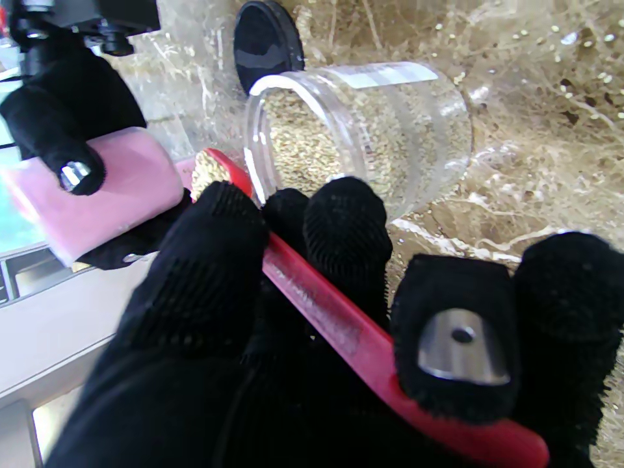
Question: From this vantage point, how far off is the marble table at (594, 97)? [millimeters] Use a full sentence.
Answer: The distance between the lens and the marble table at (594, 97) is 135 millimeters.

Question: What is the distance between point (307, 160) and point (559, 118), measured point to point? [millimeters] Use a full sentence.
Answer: In the real scene, point (307, 160) and point (559, 118) are separated by 114 millimeters, point to point.

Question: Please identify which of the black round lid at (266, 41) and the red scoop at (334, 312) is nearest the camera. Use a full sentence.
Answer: Between the black round lid at (266, 41) and the red scoop at (334, 312), the one closer to the camera is the red scoop.

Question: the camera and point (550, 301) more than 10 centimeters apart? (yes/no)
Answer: no

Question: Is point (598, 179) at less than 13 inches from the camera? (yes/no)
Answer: yes

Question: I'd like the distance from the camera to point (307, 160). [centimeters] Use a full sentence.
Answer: Along the camera's viewing axis, point (307, 160) is 17.9 centimeters out.

